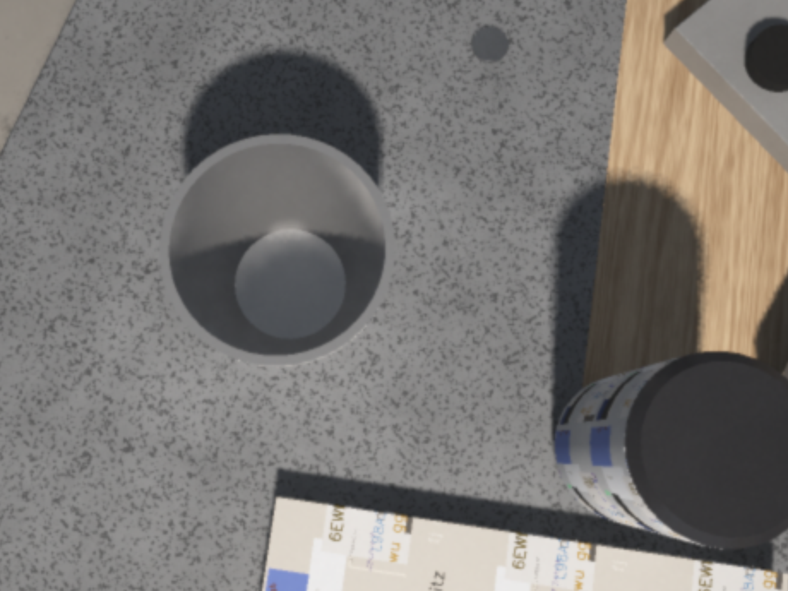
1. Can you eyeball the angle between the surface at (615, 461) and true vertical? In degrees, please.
0 degrees
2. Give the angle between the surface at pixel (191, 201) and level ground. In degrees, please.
85 degrees
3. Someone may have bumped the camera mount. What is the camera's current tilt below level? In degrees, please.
80 degrees
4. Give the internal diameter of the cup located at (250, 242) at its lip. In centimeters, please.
8.5 centimetres
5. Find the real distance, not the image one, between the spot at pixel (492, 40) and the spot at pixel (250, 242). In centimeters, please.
15.7 centimetres
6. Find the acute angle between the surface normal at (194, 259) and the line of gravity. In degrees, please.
80 degrees
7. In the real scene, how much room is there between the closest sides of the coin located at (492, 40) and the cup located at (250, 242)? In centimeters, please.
11.2 centimetres
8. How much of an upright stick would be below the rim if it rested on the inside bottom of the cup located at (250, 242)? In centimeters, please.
8.1 centimetres
